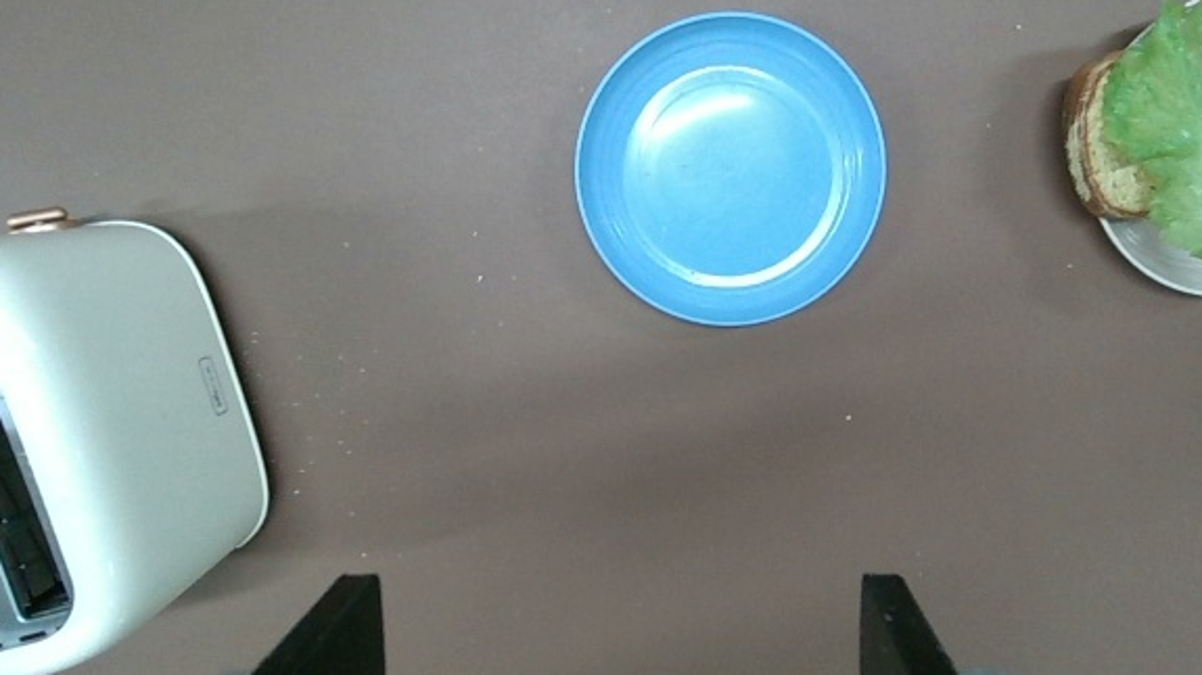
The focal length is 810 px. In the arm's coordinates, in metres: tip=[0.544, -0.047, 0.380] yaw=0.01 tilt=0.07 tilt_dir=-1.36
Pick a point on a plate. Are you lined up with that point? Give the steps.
Plate: pixel (732, 155)
Spot straight below the gripper: (652, 292)
Gap right in the picture ~ 0.054 m
Gap up in the picture ~ 0.086 m
Picture right, in the arm's axes = (cos(yaw), sin(yaw)) = (cos(0.01), sin(0.01)) = (1.000, 0.010)
Picture up, in the arm's axes = (-sin(yaw), cos(yaw)) = (-0.010, 1.000)
Move = gap right * picture right + gap up * picture up = 0.054 * (1.000, 0.010) + 0.086 * (-0.010, 1.000) = (0.053, 0.087) m
Goal = tip + move = (0.544, -0.047) + (0.053, 0.087) = (0.597, 0.040) m
Distance to move = sqrt(0.053**2 + 0.087**2) = 0.102 m
Lined up (within 0.02 m)? 0.102 >= 0.02, so no
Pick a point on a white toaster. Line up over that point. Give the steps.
White toaster: pixel (132, 469)
Spot straight below the gripper: (652, 292)
Gap right in the picture ~ -0.270 m
Gap up in the picture ~ -0.069 m
Picture right, in the arm's axes = (cos(yaw), sin(yaw)) = (cos(0.01), sin(0.01)) = (1.000, 0.010)
Picture up, in the arm's axes = (-sin(yaw), cos(yaw)) = (-0.010, 1.000)
Move = gap right * picture right + gap up * picture up = -0.270 * (1.000, 0.010) + (-0.069) * (-0.010, 1.000) = (-0.269, -0.072) m
Goal = tip + move = (0.544, -0.047) + (-0.269, -0.072) = (0.275, -0.119) m
Distance to move = sqrt((-0.269)**2 + (-0.072)**2) = 0.278 m
Lined up before the move (within 0.02 m)? 0.278 >= 0.02, so no
